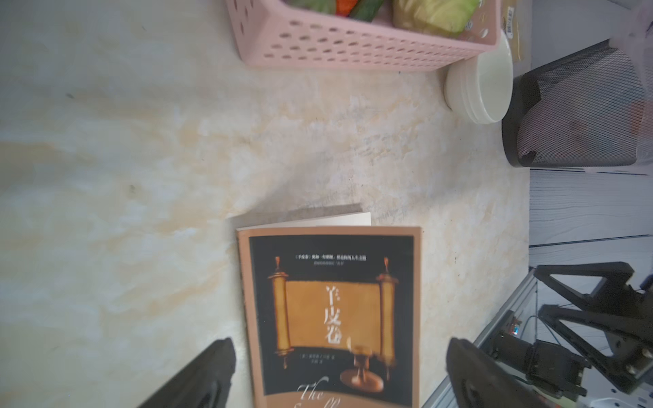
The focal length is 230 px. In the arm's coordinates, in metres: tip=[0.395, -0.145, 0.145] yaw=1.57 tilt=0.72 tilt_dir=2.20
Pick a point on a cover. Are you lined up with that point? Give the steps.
Cover: pixel (332, 281)
Where the gripper would land, going straight down: (250, 268)
Error right in the image: about 0.053 m
Error up in the image: about -0.009 m
Image right, in the arm's axes = (cos(yaw), sin(yaw)) = (cos(1.57), sin(1.57)) = (0.001, 1.000)
Image up, in the arm's axes = (-sin(yaw), cos(yaw)) = (-1.000, 0.001)
Move = error right * image right + error up * image up = 0.053 * (0.001, 1.000) + (-0.009) * (-1.000, 0.001) = (0.009, 0.053) m
New position = tip + move = (0.395, -0.145) + (0.009, 0.053) = (0.404, -0.092) m
Length of the move = sqrt(0.009^2 + 0.053^2) = 0.054 m
Lined up (within 0.02 m)? 0.054 >= 0.02, so no
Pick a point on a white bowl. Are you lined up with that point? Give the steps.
White bowl: pixel (463, 97)
Where the gripper would land, going straight down: (250, 268)
Error right in the image: about 0.271 m
Error up in the image: about 0.177 m
Image right, in the arm's axes = (cos(yaw), sin(yaw)) = (cos(1.57), sin(1.57)) = (0.001, 1.000)
Image up, in the arm's axes = (-sin(yaw), cos(yaw)) = (-1.000, 0.001)
Move = error right * image right + error up * image up = 0.271 * (0.001, 1.000) + 0.177 * (-1.000, 0.001) = (-0.177, 0.271) m
New position = tip + move = (0.395, -0.145) + (-0.177, 0.271) = (0.218, 0.126) m
Length of the move = sqrt((-0.177)^2 + 0.271^2) = 0.324 m
Lined up (within 0.02 m)? 0.324 >= 0.02, so no
